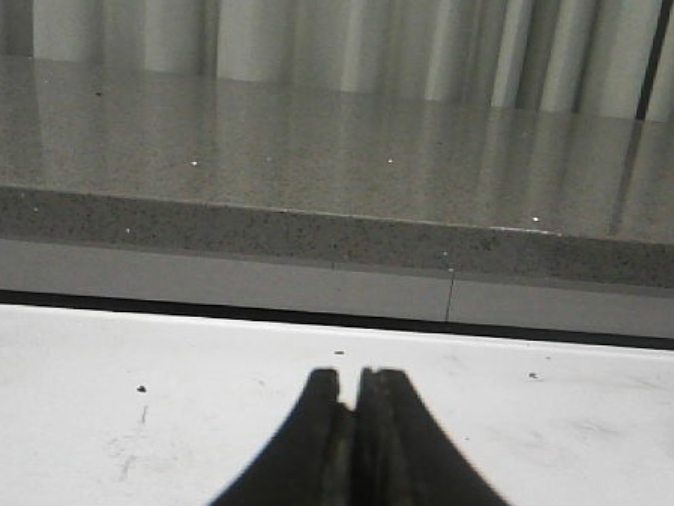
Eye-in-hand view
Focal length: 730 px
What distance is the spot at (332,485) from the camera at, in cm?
Approximately 8.6 cm.
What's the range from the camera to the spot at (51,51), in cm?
Roughly 111.6 cm.
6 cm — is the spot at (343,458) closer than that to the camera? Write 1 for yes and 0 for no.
0
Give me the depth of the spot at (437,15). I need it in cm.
110.4 cm from the camera.
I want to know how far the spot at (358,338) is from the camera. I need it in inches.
22.9 in.
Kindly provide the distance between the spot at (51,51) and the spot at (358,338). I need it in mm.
Estimated: 782 mm.
